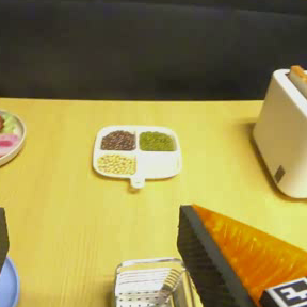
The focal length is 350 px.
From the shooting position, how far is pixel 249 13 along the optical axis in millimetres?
802

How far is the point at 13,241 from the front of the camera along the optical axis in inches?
18.26

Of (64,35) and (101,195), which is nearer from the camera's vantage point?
(101,195)

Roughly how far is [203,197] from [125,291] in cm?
24.2

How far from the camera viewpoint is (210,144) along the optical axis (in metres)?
0.705

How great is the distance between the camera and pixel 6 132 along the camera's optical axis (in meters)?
0.664

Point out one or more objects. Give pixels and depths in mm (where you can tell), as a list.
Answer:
- blue plate (1, 296): 373 mm
- wire cutlery holder (153, 300)
- table (65, 212): 524 mm

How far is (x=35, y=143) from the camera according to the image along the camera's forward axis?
0.669 metres

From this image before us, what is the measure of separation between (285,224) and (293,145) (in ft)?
0.473

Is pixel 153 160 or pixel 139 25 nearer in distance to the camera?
pixel 153 160

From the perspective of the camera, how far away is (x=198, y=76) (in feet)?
2.955

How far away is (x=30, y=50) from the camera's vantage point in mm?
776

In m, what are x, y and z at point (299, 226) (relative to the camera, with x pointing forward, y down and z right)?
(0.520, 0.144, 0.233)

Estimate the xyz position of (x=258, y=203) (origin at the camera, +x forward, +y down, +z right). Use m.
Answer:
(0.565, 0.101, 0.175)

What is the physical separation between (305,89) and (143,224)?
362 millimetres

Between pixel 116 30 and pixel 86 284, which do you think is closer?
pixel 86 284

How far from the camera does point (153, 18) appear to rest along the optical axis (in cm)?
77.1

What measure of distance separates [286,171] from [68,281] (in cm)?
38.3
